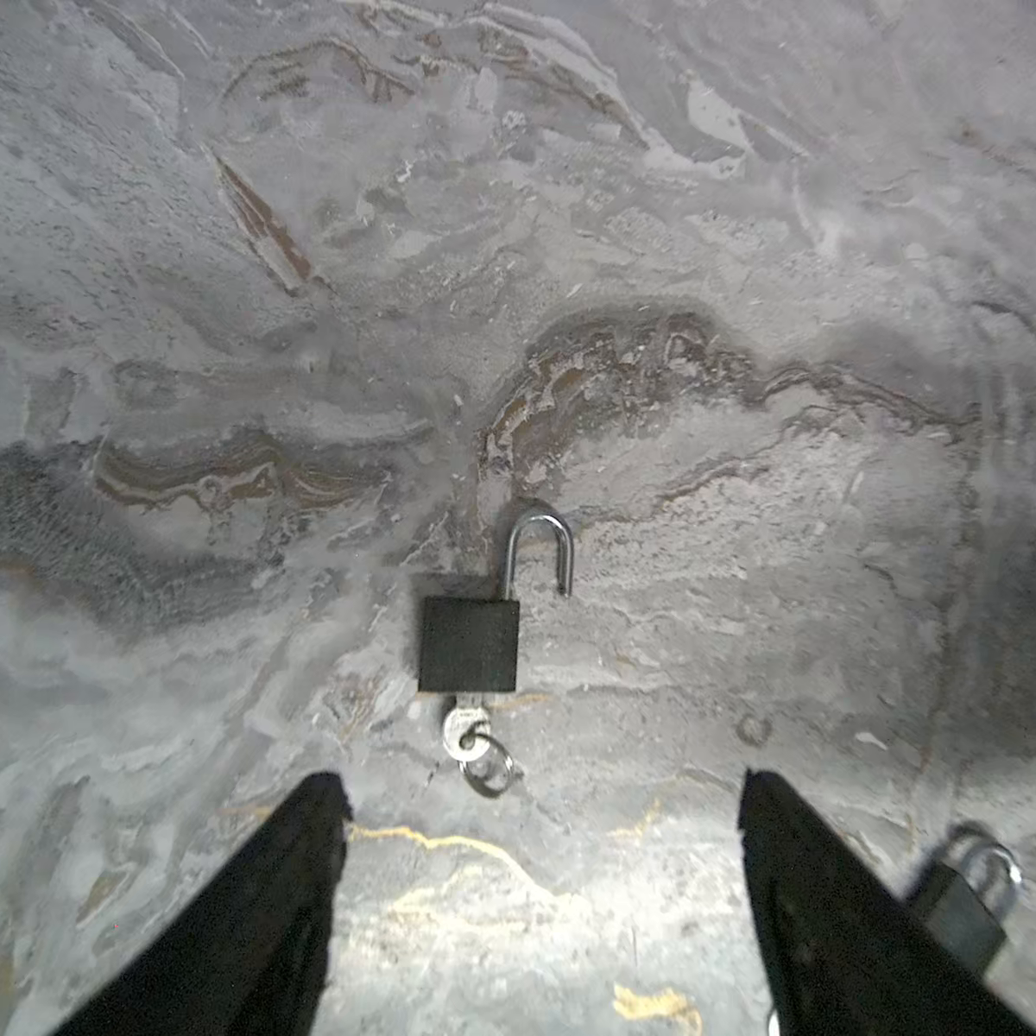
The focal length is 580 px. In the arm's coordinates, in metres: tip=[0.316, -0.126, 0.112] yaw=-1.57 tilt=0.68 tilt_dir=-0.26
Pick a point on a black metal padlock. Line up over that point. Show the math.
Black metal padlock: at (470, 631)
Where the gripper would land: (477, 708)
Error right in the image ~ -0.003 m
Error up in the image ~ 0.024 m
Image right, in the arm's axes = (cos(yaw), sin(yaw)) = (cos(-1.57), sin(-1.57)) = (0.001, -1.000)
Image up, in the arm's axes = (-sin(yaw), cos(yaw)) = (1.000, 0.001)
Move = error right * image right + error up * image up = -0.003 * (0.001, -1.000) + 0.024 * (1.000, 0.001) = (0.024, 0.003) m
Goal = tip + move = (0.316, -0.126) + (0.024, 0.003) = (0.340, -0.123) m
Length of the move = sqrt(0.024**2 + 0.003**2) = 0.024 m
Lined up already (within 0.02 m)? 0.024 >= 0.02, so no
